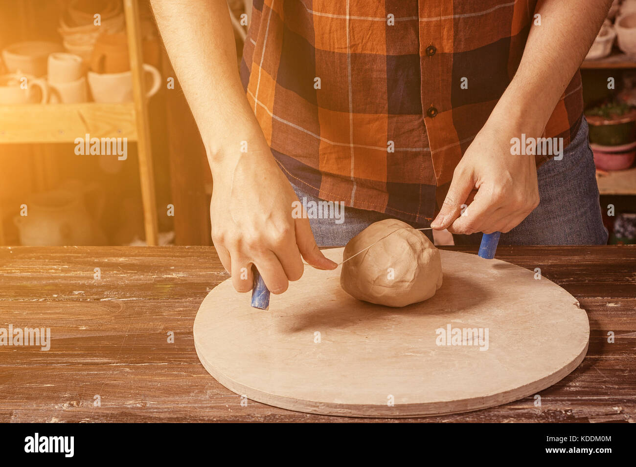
Along the camera's viewing axis, the round wooden board is 83.5 centimeters out.
The round wooden board at column 394, row 343 lies at a distance from the white ceramic cup at column 120, row 85 of about 84.6 centimeters.
The actual distance between the spot at column 564, row 109 and the clay ball at column 391, row 265 is close to 32.3 centimeters.
